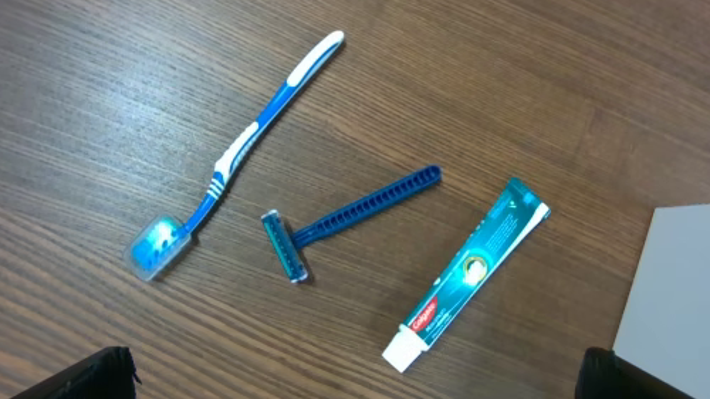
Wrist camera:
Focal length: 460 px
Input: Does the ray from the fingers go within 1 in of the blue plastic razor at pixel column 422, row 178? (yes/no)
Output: No
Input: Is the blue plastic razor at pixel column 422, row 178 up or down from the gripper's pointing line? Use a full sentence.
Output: For pointing at the blue plastic razor at pixel column 422, row 178, the required vertical shift in the gripper frame is down.
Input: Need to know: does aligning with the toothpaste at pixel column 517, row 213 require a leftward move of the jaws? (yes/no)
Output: No
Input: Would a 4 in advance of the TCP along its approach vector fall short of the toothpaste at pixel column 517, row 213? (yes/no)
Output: Yes
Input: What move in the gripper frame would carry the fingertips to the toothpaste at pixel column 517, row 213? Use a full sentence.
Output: In the end effector's own frame, reaching the toothpaste at pixel column 517, row 213 takes a move of 0.103 m to the right, 0.062 m down and 0.194 m forward.
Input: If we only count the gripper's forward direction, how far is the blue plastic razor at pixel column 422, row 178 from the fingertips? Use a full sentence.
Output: Measured along the approach axis, the fingertips are short of the blue plastic razor at pixel column 422, row 178 by 0.196 m.
